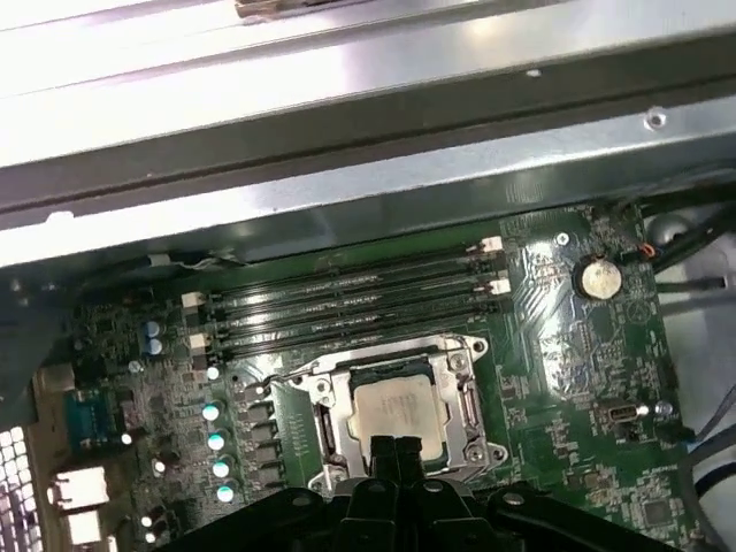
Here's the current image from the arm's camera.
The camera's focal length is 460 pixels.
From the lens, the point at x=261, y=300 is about 23.3 centimeters away.
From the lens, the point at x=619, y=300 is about 23.3 centimeters away.
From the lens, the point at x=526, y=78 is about 8.5 centimeters away.
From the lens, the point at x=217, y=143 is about 8.6 centimeters away.
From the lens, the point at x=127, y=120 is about 26.3 centimeters away.
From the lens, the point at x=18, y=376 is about 17.9 centimeters away.
